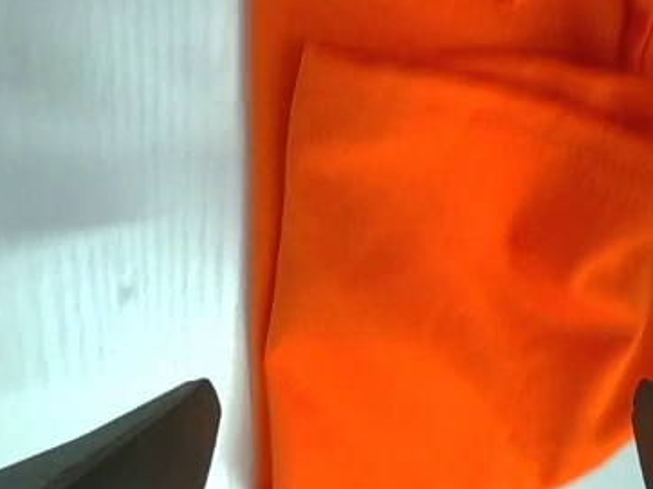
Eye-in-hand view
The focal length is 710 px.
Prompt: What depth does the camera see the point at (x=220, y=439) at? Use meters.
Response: 0.224 m

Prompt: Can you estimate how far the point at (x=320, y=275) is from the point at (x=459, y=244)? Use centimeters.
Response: 4.5 cm

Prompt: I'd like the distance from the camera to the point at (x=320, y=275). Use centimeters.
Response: 20.6 cm

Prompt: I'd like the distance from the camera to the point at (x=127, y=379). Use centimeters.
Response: 20.5 cm

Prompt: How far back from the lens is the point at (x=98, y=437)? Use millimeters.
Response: 113 mm

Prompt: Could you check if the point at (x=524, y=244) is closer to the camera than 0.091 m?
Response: No

